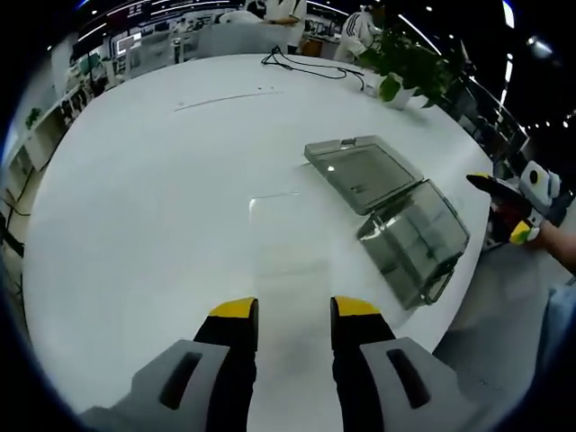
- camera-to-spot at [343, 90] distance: 506 mm
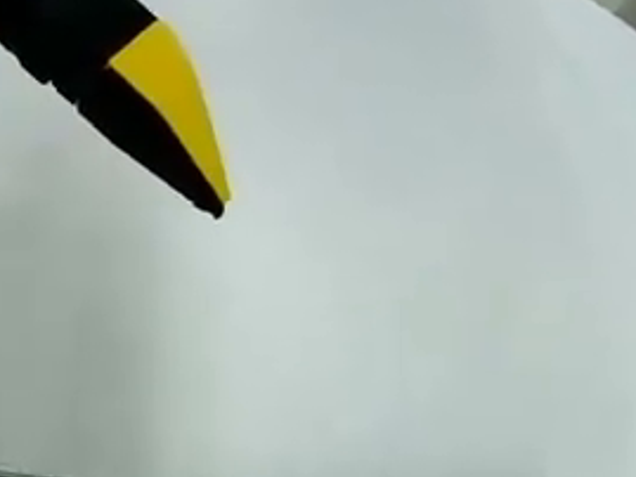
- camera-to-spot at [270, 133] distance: 241 mm
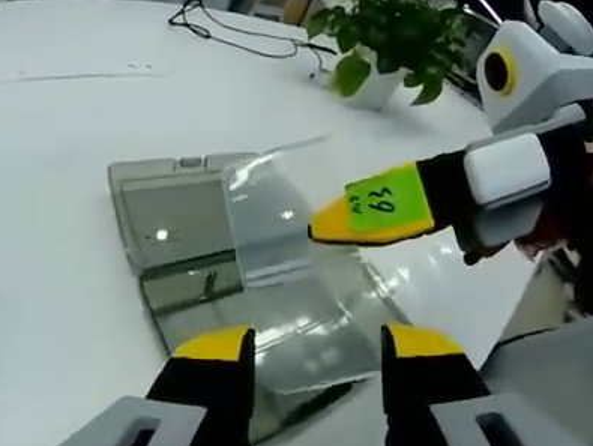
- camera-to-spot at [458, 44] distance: 521 mm
